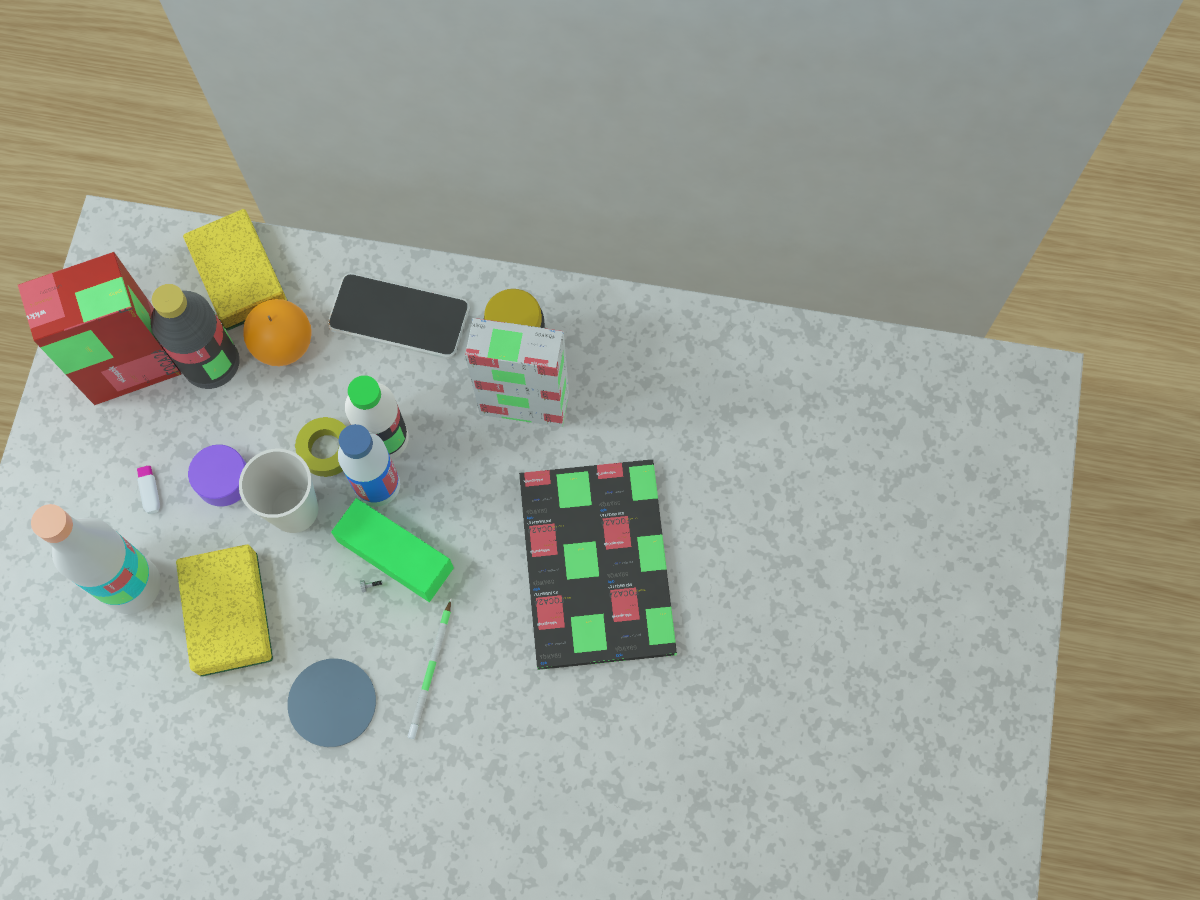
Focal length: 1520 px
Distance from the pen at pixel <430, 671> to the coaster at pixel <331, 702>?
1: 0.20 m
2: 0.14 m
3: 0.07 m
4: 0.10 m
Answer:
4
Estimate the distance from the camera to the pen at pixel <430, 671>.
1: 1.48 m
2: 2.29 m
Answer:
1
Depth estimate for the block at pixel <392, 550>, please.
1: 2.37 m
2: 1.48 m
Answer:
2
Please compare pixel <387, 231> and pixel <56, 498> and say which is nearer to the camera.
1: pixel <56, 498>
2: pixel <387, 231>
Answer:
1
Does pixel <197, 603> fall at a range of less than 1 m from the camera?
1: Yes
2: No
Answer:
2
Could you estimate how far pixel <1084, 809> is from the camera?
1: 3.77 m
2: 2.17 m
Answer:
2
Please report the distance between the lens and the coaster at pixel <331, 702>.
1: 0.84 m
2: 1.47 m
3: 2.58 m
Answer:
2
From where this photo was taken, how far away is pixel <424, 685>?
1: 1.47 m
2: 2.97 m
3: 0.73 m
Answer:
1
